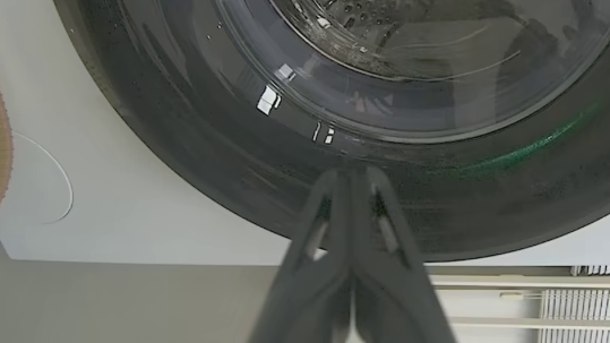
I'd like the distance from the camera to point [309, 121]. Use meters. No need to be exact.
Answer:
0.41 meters.
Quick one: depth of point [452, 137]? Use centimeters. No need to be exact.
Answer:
39 centimeters.
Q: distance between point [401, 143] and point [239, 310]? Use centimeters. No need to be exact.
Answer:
91 centimeters.
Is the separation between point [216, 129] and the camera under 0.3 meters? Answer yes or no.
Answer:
No.
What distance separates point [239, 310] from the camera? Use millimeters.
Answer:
1233 millimeters.
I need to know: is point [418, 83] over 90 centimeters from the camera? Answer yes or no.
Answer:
No.
